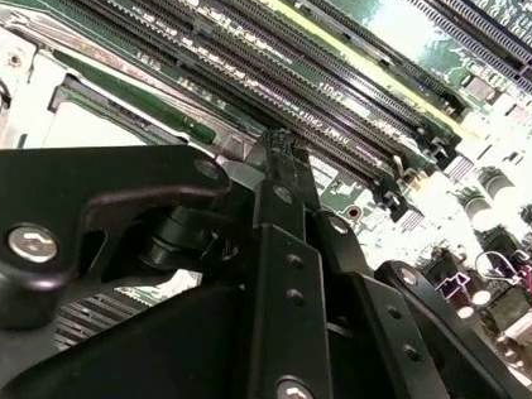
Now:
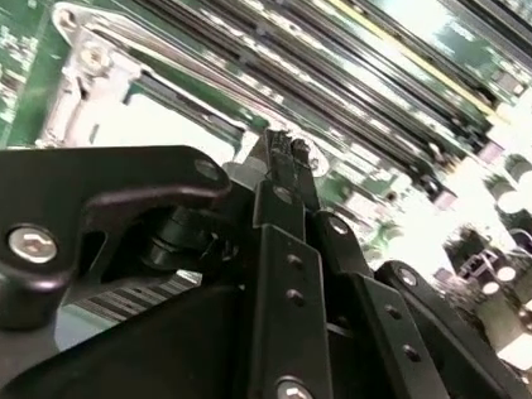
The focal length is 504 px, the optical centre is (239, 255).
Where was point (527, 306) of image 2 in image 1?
[505, 332]
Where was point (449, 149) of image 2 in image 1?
[413, 162]
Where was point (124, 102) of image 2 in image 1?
[52, 110]
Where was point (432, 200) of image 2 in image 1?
[395, 218]
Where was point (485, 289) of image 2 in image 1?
[460, 313]
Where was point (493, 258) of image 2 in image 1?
[466, 280]
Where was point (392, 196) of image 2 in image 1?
[355, 212]
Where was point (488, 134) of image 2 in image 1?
[456, 146]
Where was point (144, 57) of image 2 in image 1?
[70, 60]
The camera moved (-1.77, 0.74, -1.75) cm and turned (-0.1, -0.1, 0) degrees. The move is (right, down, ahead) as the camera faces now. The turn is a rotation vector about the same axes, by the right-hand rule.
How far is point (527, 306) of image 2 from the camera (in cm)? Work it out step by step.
Match in image 1: (505, 332)
Lens distortion: small
Corrected for the turn = (505, 332) rotated by (0.1, 0.1, 0) degrees = (506, 331)
Parallax in y = 331 - 306 = 25 px
Pixels from centre = 331 - 255 = 76 px
Depth = (focal length * move down - pixels from centre * move ahead) / parallax = (504 * 0.74 - 76 * (-1.75)) / 25 = (372.96 - (-133)) / 25 = 505.96 / 25 = 20.2 cm
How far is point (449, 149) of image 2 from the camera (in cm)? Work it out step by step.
Match in image 1: (413, 162)
Lens distortion: small
Corrected for the turn = (413, 162) rotated by (0.1, 0.1, 0) degrees = (414, 161)
Parallax in x = 414 - 449 = -35 px
Pixels from centre = 414 - 239 = 175 px
Depth = (focal length * move right - pixels from centre * move ahead) / parallax = (504 * (-1.77) - 175 * (-1.75)) / (-35) = (-892.08 - (-306.25)) / (-35) = -585.83 / (-35) = 16.7 cm
